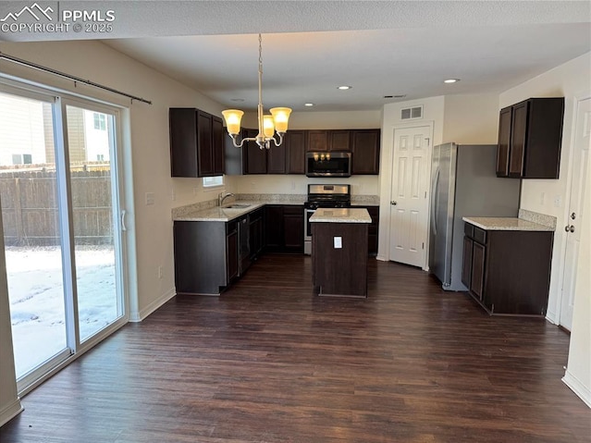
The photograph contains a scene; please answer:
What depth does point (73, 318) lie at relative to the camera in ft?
9.70

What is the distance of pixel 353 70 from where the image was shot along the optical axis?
395 centimetres

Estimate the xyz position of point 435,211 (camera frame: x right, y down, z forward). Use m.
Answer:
(1.89, -0.14, 5.15)

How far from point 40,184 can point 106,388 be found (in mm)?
1479

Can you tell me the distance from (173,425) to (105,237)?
1913 millimetres

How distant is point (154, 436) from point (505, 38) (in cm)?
365

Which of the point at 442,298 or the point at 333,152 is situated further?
the point at 333,152

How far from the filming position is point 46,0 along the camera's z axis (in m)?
1.65

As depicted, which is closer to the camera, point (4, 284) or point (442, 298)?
point (4, 284)

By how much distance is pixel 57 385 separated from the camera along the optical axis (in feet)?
8.58

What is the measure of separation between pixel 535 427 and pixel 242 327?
2.35 metres

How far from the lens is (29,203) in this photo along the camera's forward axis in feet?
8.44

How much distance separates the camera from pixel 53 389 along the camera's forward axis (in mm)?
2562

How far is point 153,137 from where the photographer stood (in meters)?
3.97

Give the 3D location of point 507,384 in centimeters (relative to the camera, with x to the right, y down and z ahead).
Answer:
(145, 112, 262)

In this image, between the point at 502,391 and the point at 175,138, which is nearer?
the point at 502,391

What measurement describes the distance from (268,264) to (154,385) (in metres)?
3.49

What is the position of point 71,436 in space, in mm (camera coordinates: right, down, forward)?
(-1245, 1194, 2119)

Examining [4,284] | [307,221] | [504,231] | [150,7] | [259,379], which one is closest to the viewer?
[150,7]

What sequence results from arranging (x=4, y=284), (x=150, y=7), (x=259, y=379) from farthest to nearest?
(x=259, y=379), (x=4, y=284), (x=150, y=7)

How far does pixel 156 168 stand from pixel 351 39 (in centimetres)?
236

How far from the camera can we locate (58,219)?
9.27 ft

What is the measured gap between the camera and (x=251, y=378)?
2.70 metres
